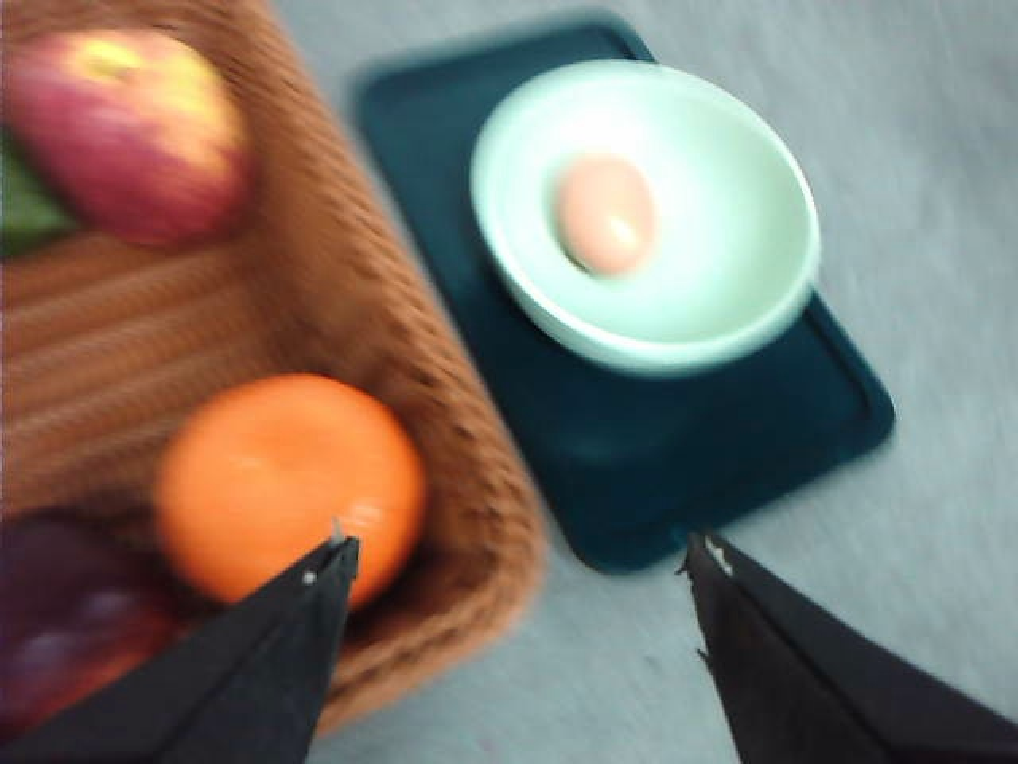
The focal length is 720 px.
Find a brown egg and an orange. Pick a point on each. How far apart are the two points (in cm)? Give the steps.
Brown egg: pixel (606, 206), depth: about 34.2 cm
Orange: pixel (283, 454), depth: about 21.4 cm
Gap across the image: about 15.1 cm
Depth gap = 34.2 - 21.4 = 12.8 cm
Total distance = sqrt(gap across the image^2 + depth gap^2) = sqrt(15.1^2 + 12.8^2) = 19.8 cm
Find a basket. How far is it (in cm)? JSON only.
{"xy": [121, 333], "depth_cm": 28.6}
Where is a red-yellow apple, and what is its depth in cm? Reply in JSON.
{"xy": [124, 115], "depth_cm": 24.5}
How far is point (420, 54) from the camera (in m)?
0.386
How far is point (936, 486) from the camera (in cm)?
32.7
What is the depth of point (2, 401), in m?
0.268
